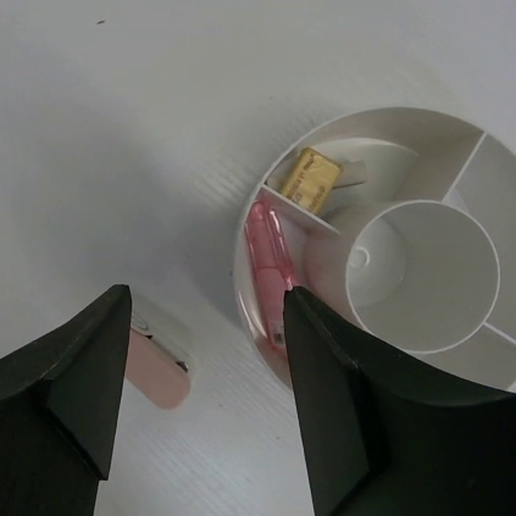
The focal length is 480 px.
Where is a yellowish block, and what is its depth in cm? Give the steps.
Pixel: (312, 177)
Edge pixels: (293, 170), (329, 190)
Size in pixels = sqrt((329 - 293)**2 + (190 - 170)**2) = 41 px
True size ~ 2.1 cm
Depth = focal length * true size / size in pixels = 480 * 2.1 / 41 = 24.6 cm
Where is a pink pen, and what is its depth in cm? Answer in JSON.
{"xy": [272, 265], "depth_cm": 22.5}
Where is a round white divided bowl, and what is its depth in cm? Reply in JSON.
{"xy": [443, 214], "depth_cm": 19.2}
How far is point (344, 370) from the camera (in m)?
0.084
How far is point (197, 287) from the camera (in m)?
0.306
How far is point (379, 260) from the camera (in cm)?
28.3
